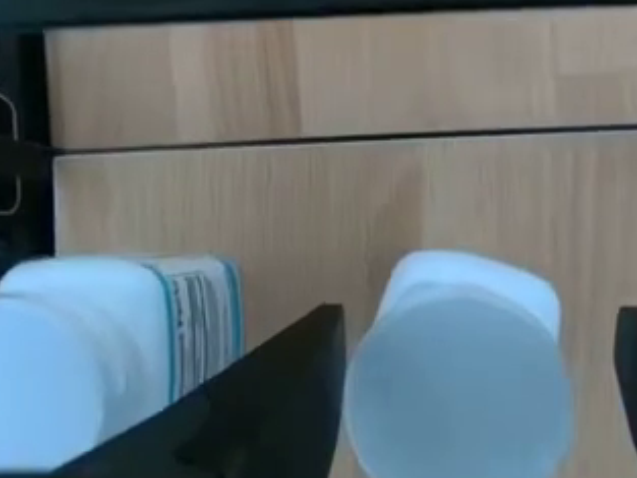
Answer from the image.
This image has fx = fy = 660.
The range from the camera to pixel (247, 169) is 8.0 in.
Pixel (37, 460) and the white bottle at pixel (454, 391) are 2.9 in apart.
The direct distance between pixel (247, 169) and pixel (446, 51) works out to 3.5 in.
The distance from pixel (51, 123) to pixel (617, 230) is 8.2 in.
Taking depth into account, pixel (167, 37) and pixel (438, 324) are 7.4 in apart.
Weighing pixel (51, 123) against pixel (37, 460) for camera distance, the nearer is pixel (37, 460).
